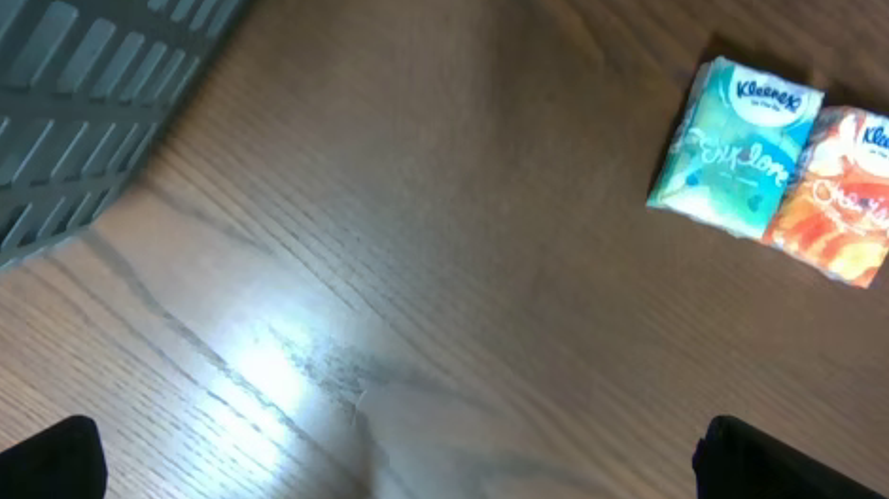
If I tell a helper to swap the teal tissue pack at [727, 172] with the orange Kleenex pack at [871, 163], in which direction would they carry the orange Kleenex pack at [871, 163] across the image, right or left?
Left
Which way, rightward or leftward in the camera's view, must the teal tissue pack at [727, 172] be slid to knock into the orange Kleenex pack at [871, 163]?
Rightward
